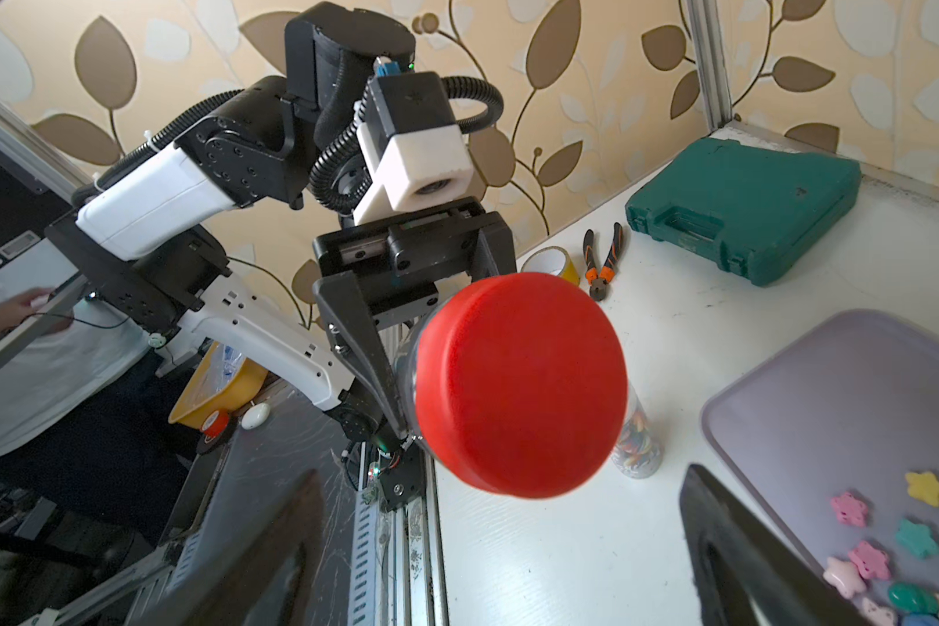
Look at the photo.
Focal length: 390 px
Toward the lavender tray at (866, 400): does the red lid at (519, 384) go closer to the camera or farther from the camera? Farther
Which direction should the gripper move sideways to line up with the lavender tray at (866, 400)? Right
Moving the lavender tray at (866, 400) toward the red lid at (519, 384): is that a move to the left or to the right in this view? Left
